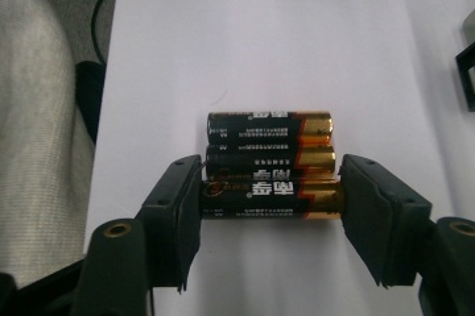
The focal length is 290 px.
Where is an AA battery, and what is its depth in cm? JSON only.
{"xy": [264, 161], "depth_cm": 10.8}
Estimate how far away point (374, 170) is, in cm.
8.0
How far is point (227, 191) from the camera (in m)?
0.09
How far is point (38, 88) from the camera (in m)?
0.17
